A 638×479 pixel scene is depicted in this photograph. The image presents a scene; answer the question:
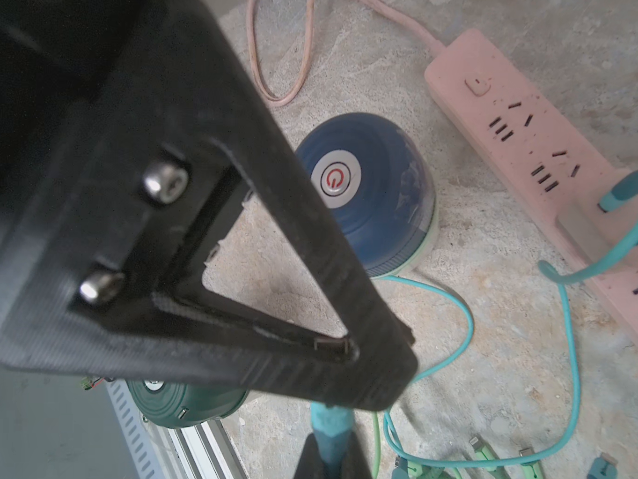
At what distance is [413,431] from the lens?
23.7cm

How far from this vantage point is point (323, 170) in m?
0.177

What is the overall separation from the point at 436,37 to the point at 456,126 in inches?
3.37

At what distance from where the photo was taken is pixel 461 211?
24.7cm

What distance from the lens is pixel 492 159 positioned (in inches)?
8.51

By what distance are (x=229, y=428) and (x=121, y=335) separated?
0.319 meters

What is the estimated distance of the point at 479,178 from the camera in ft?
0.802

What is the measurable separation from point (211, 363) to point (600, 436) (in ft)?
0.836

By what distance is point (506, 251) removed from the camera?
0.228 m

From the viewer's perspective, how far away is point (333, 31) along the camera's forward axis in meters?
0.331

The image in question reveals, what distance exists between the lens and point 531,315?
21.4cm

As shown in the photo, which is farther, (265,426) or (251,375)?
(265,426)

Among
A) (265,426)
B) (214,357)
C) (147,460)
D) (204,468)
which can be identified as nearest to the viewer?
(214,357)

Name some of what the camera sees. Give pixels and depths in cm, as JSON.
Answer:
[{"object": "blue grinder", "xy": [370, 197], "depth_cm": 16.0}]

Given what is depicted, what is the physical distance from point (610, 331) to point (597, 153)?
10.5 cm

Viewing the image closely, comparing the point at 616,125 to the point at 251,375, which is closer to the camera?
the point at 251,375

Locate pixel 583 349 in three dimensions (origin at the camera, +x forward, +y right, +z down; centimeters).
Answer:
(19.7, 17.5, 6.8)

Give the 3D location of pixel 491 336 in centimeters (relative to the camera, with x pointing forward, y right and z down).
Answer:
(22.3, 12.7, 6.7)
